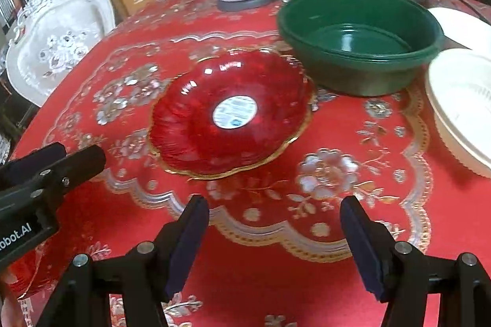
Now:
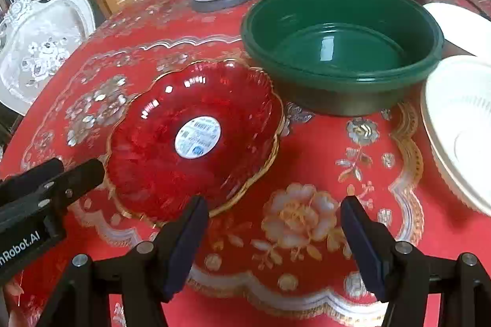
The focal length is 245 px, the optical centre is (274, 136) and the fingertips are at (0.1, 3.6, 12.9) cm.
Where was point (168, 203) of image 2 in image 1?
[211, 163]
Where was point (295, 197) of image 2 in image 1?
[323, 159]
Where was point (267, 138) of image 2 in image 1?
[298, 113]
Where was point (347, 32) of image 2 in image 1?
[362, 31]
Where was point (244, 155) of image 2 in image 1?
[278, 126]
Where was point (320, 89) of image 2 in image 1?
[345, 68]
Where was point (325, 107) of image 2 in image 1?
[346, 88]
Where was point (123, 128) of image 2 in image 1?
[165, 103]
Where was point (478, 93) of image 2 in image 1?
[475, 81]
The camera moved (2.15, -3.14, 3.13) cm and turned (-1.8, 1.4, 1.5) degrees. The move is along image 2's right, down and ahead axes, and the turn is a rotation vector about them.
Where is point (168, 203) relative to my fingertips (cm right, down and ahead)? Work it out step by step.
In image 1: (211, 163)
Lens distortion: too large to triangulate
Depth ~ 16.2 cm
Right of the camera ~ -7.7 cm
Down from the camera ~ 4.8 cm
From the fingertips = (right, down, depth) - fingertips = (-7.7, 4.8, 16.2) - (0.1, 3.6, 12.9) = (-7.8, 1.2, 3.3) cm
Would the fingertips close on that exact spot? no
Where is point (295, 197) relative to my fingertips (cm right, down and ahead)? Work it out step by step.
In image 1: (323, 159)
Lens distortion: small
Without the rotation = (323, 159) rotated by (1.8, -1.4, -1.5) degrees = (317, 150)
Parallax in y = 150 - 197 = -47 px
Pixels from centre = 150 - 136 = 14 px
Depth = (focal length * move down - pixels from centre * move ahead) / parallax = (245 * (-3.14) - 14 * 3.13) / (-47) = (-769.3 - 43.82) / (-47) = -813.12 / (-47) = 17.3 cm
Right of the camera = (x - centre x) * depth / focal length = (295 - 274) * 17.3 / 245 = 1.5 cm
Down from the camera = (y - centre y) * depth / focal length = (197 - 136) * 17.3 / 245 = 4.3 cm
From the fingertips = (right, down, depth) - fingertips = (1.5, 4.3, 17.3) - (0.1, 3.6, 12.9) = (1.4, 0.7, 4.4) cm
Would the fingertips close on that exact spot? no
